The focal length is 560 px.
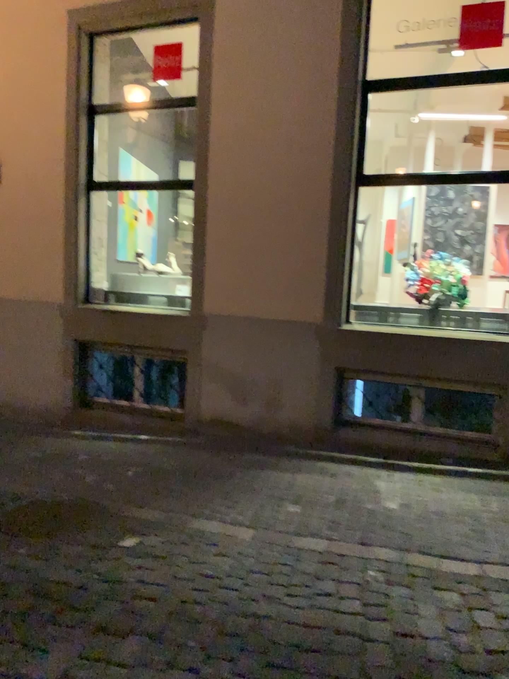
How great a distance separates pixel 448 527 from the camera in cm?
357

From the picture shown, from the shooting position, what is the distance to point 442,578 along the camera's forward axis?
9.69ft

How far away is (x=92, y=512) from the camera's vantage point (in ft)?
12.9

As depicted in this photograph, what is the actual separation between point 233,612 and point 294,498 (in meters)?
1.53

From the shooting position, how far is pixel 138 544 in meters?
3.37

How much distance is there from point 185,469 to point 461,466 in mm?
2324

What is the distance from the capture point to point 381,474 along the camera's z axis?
4.53 metres

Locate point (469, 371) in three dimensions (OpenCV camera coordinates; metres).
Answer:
(1.88, 0.34, 4.91)

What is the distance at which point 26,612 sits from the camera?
2.60 meters

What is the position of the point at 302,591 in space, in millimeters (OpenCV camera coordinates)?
(242, 1290, 2801)

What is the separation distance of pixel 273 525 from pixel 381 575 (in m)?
0.86

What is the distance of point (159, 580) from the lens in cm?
289

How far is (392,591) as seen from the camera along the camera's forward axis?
111 inches

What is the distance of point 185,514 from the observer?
3828mm

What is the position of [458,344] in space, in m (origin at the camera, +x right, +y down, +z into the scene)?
(1.78, 0.11, 4.88)
